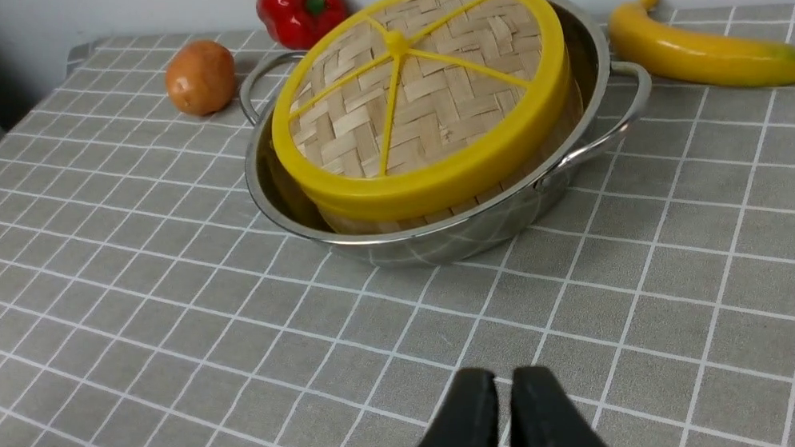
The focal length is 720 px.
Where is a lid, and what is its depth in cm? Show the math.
Position in the image: (419, 105)
Edge pixels: (280, 161), (563, 40)
Size in the image = √((563 − 280)² + (161 − 40)²) = 308 px
Physical size ≈ 22.1 cm
Distance = focal length × physical size / size in the image = 720 × 22.1 / 308 = 51.7 cm
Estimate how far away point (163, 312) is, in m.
0.595
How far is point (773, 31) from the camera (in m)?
0.565
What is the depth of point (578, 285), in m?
0.476
